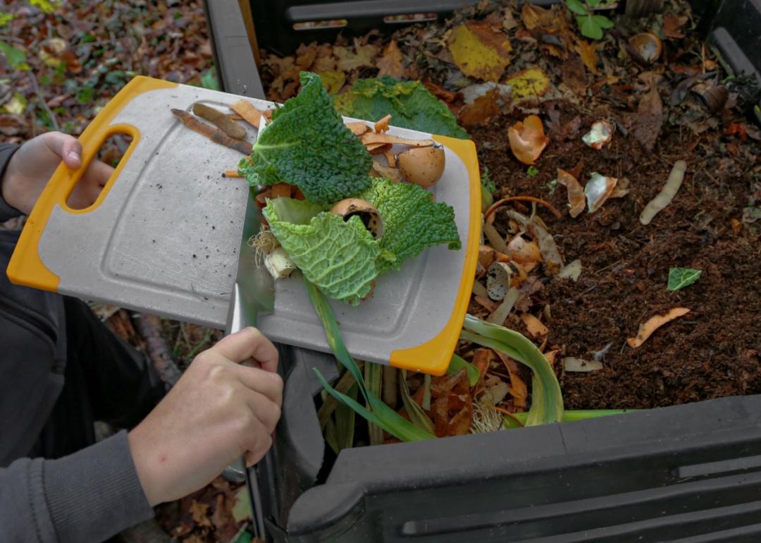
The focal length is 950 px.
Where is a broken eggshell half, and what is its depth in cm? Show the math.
Position in the image: (361, 212)
Endpoints: (339, 202), (382, 226)
Apparent size = √((382 - 339)² + (226 - 202)²) = 49 px
Real size ≈ 4.6 cm
Distance = focal length · real size / apparent size = 950 · 4.6 / 49 = 89.2 cm
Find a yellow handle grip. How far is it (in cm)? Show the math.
Position in the image: (66, 183)
Endpoints: (15, 283), (144, 77)
Apparent size = √((144 - 15)² + (283 - 77)²) = 243 px
Real size ≈ 23.8 cm
Distance = focal length · real size / apparent size = 950 · 23.8 / 243 = 93.0 cm
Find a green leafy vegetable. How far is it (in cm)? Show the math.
Position in the image: (353, 242)
Endpoints: (283, 248), (454, 222)
Apparent size = √((454 - 283)² + (248 - 222)²) = 173 px
Real size ≈ 15.7 cm
Distance = focal length · real size / apparent size = 950 · 15.7 / 173 = 86.2 cm
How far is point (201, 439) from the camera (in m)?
0.789
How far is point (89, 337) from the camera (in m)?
1.159
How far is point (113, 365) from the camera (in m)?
1.191
